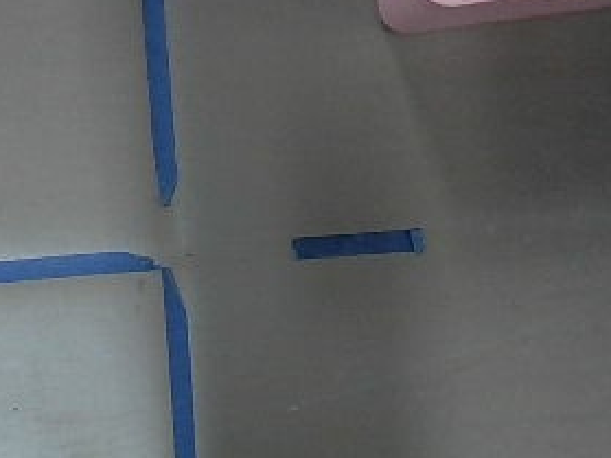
Estimate the camera's range to pixel (99, 307). Answer in cm. Just the number.

46.2

Let me know the depth of pixel (305, 106). Answer in cm. Just the number.

47.2

distance from camera to pixel (485, 321) (cm)? Just the number.

48.3

Tell me the distance between the camera and pixel (336, 259). Answer in cm. Just the number.

47.5

How far away from the viewer does pixel (331, 292) sit (cm)? Just the number.

47.4

